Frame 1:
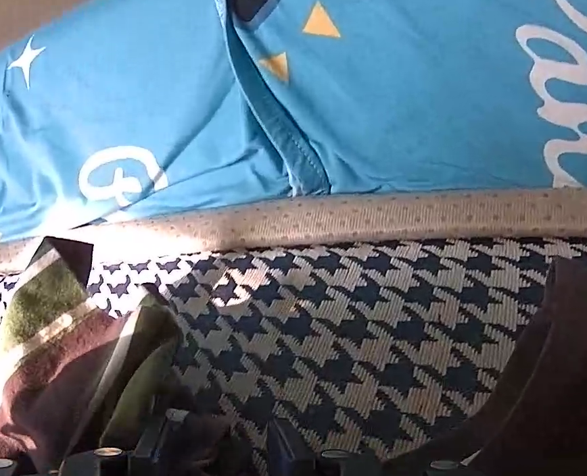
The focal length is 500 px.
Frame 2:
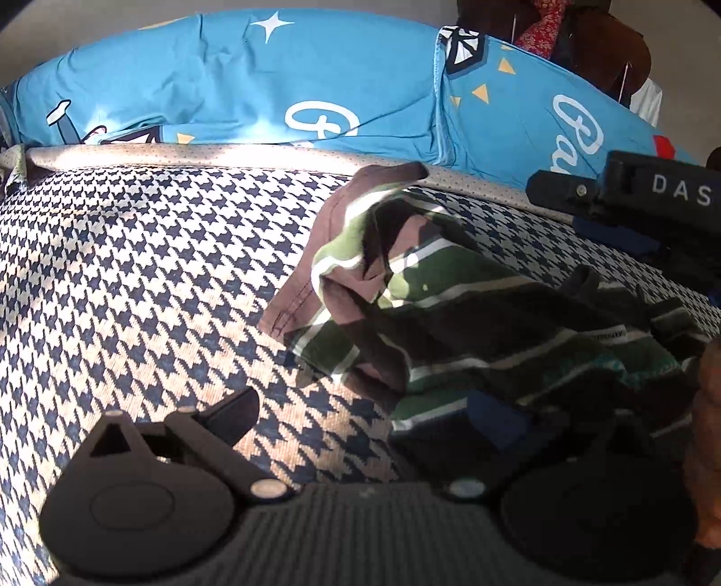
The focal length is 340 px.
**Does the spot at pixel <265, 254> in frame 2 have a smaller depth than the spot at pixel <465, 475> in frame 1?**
no

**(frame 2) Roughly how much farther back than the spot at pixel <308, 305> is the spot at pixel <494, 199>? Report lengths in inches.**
4.6

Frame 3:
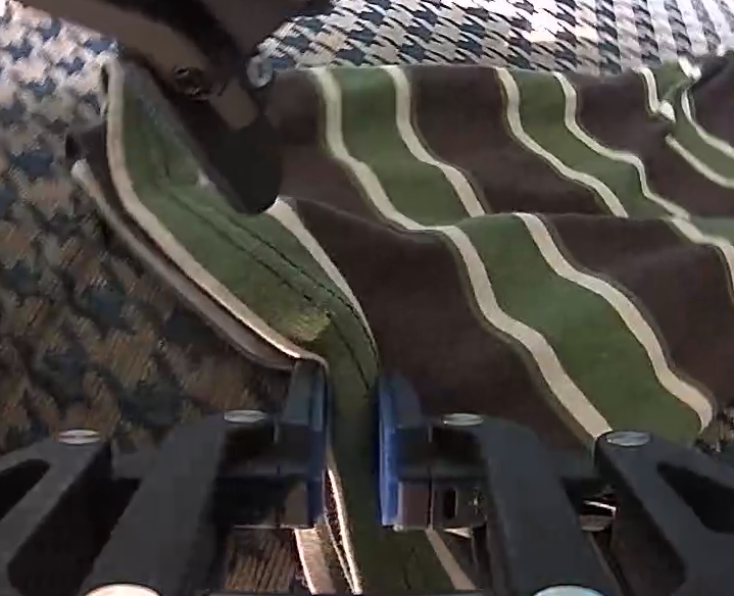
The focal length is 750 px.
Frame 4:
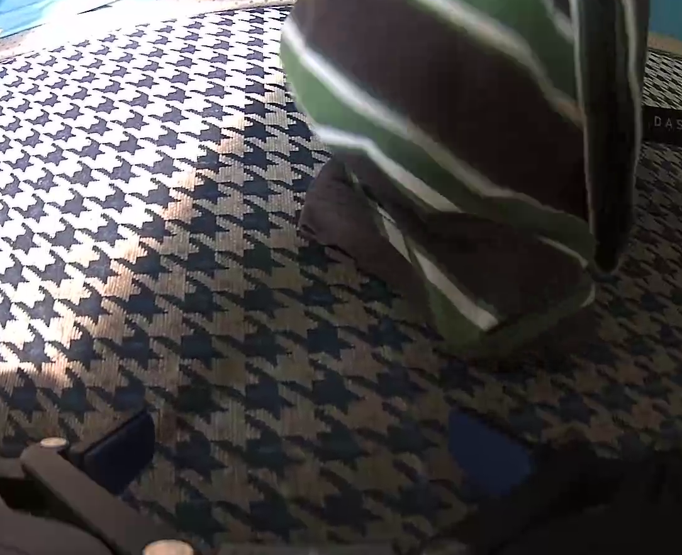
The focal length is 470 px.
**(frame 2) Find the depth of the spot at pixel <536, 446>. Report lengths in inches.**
2.8

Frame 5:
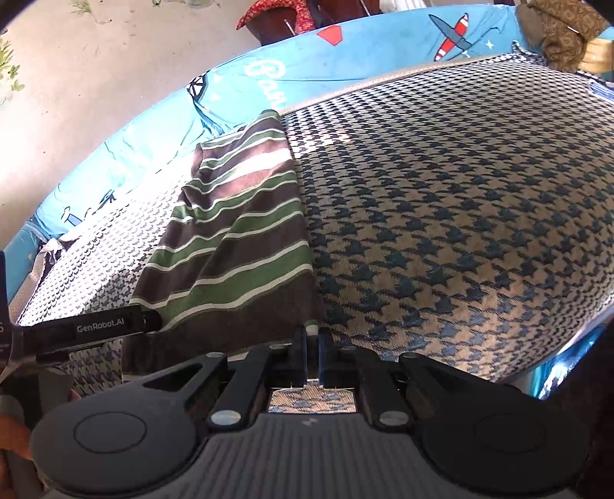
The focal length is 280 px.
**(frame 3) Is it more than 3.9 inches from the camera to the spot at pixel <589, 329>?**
yes

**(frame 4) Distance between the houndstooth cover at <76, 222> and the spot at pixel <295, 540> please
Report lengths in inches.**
6.7

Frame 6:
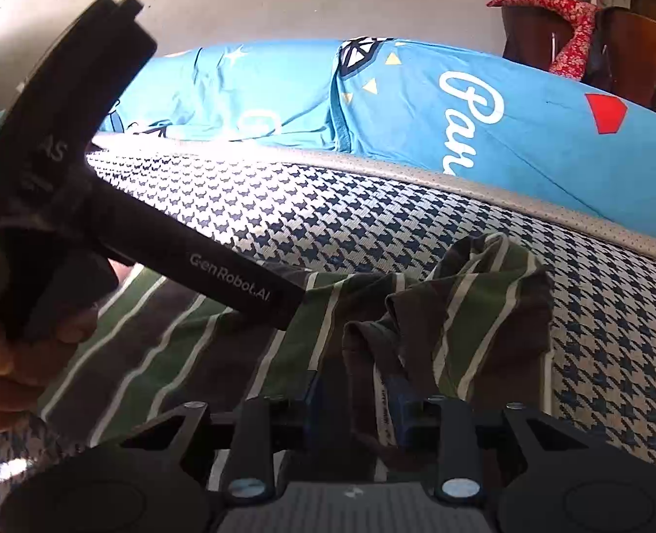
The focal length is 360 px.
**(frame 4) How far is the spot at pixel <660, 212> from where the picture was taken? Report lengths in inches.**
8.8

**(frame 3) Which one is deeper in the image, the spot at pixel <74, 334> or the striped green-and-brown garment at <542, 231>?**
striped green-and-brown garment at <542, 231>

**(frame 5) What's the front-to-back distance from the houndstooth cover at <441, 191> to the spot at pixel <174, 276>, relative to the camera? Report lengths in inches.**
1.9

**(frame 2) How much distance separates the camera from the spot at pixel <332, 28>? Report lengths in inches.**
10.0

